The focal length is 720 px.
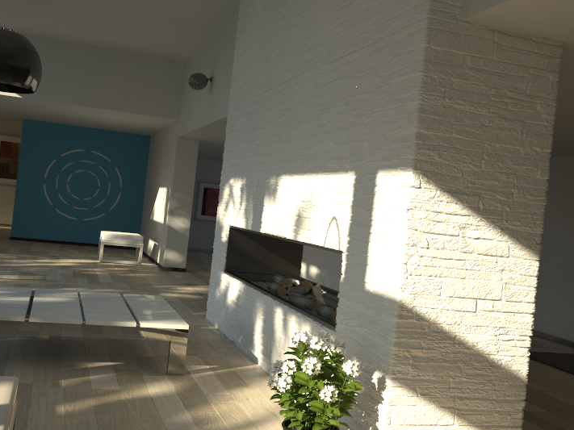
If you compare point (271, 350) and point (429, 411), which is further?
point (271, 350)

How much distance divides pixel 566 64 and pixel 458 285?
1376 mm

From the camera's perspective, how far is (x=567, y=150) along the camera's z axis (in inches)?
279

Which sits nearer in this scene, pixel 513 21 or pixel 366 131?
pixel 513 21

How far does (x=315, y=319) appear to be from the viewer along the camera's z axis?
12.9ft

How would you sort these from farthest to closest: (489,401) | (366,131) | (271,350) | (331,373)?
(271,350) → (366,131) → (489,401) → (331,373)

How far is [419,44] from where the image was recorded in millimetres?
3054

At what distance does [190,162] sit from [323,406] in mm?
7908

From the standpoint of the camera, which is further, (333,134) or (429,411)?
(333,134)

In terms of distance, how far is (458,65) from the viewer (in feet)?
10.1

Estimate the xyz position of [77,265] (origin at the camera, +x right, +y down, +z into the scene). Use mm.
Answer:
(-2867, 694, 9833)

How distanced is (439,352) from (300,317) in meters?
1.20

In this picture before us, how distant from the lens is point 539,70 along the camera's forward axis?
3188 millimetres

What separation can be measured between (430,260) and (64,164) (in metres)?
11.3

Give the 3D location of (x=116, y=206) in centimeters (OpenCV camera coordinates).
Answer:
(-321, -15, 1355)

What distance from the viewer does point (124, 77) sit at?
1015 cm

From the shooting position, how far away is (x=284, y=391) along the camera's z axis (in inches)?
112

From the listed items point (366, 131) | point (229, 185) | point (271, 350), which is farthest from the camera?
point (229, 185)

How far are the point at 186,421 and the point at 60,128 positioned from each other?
422 inches

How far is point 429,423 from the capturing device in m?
3.09

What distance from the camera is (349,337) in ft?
11.3

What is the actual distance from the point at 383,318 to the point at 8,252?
874 centimetres

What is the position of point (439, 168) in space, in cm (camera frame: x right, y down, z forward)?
(65, -20, 306)
